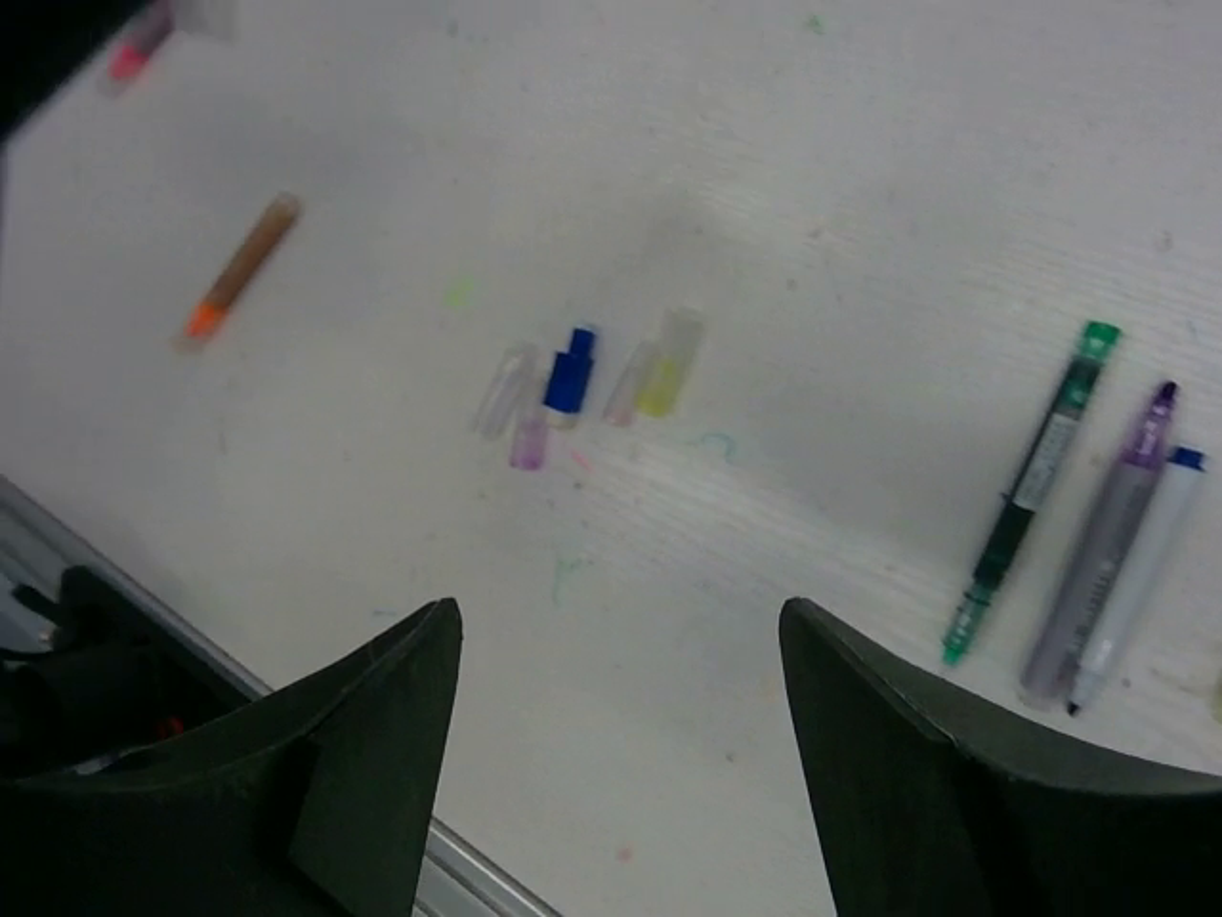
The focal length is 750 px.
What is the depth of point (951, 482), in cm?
24.5
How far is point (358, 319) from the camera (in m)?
0.36
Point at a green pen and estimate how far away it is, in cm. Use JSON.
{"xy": [1033, 482], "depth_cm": 23.3}
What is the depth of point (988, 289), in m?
0.23
